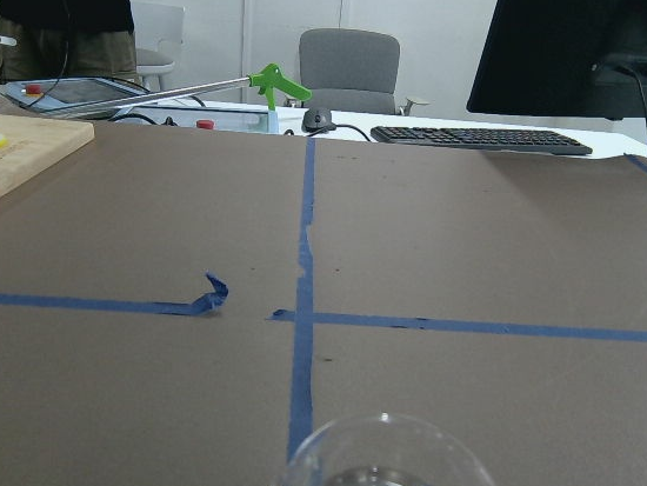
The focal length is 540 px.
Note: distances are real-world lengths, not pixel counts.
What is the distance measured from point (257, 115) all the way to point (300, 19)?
151.4 centimetres

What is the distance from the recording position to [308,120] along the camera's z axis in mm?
1129

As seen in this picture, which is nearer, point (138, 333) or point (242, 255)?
point (138, 333)

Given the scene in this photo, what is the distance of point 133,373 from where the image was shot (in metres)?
0.250

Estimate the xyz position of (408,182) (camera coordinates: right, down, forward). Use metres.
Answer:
(0.085, -0.060, 0.538)

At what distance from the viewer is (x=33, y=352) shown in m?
0.258

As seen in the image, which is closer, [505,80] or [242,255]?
[242,255]

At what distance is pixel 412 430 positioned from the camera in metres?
0.234

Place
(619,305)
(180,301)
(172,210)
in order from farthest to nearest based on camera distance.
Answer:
(172,210), (619,305), (180,301)

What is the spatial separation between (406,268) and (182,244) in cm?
15.4

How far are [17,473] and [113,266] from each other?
0.523 feet

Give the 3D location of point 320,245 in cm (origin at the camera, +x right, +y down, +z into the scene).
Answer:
(-0.2, 0.2, 39.2)

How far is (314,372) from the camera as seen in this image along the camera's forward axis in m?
0.263

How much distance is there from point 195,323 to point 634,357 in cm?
23.8

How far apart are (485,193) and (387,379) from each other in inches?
12.55

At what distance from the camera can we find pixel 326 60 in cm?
229.3

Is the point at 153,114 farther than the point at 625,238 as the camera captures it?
Yes

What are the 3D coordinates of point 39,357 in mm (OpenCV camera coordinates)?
(-132, 53, 255)

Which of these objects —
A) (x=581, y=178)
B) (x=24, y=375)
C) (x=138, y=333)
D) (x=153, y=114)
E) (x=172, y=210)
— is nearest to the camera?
(x=24, y=375)

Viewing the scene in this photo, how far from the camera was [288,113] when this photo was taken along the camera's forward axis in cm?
127.9

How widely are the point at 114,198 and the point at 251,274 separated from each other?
16.5cm

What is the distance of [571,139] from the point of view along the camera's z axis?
1.179 meters

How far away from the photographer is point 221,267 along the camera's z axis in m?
0.350
